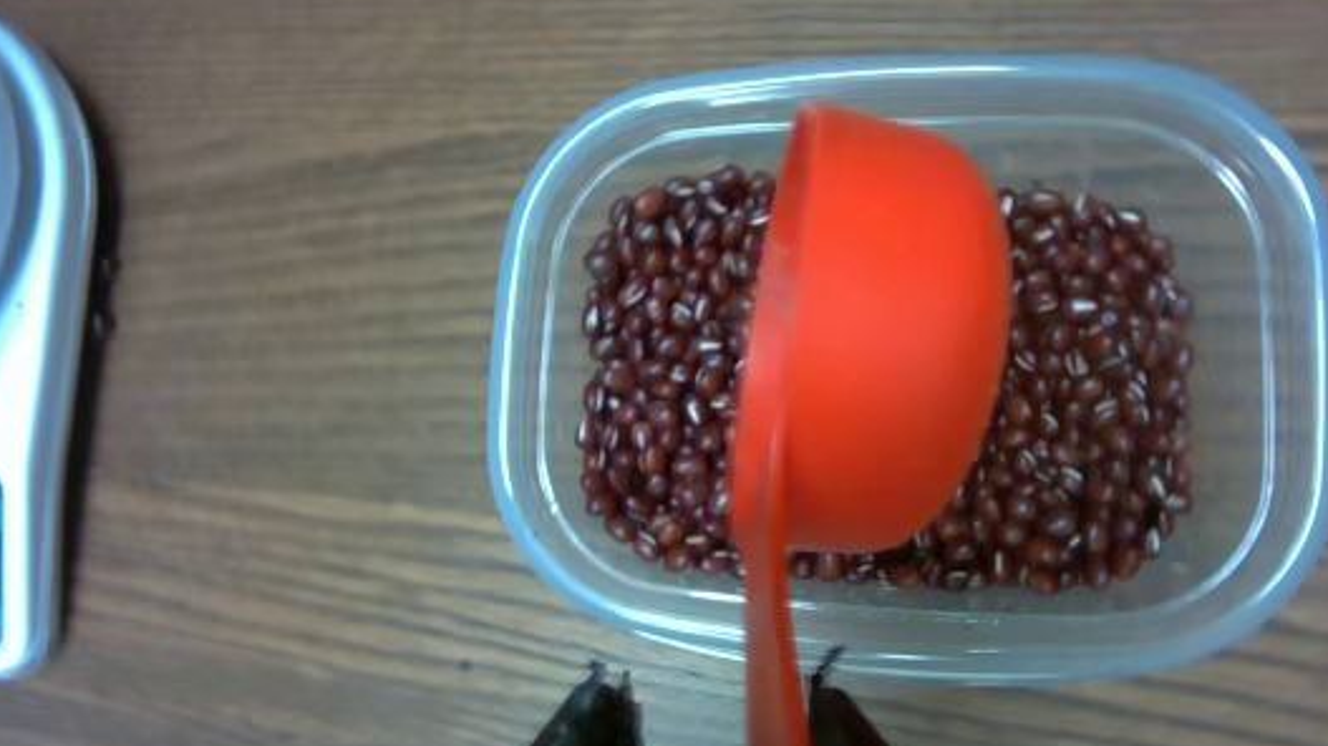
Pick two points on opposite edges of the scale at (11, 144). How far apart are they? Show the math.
Physical span ≈ 20.8 cm
Opposite edges: (12, 34), (12, 674)
Apparent span = 674 - 34 = 640 px
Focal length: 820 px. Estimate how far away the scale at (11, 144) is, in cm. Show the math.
Depth = focal length * physical span / apparent span = 820 * 20.8 / 640 = 26.6 cm
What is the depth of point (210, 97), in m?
0.280
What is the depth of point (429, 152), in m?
0.262
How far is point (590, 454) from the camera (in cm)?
18.6
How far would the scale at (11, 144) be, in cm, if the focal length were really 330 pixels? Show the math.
Depth = focal length * physical span / apparent span = 330 * 20.8 / 640 = 10.7 cm
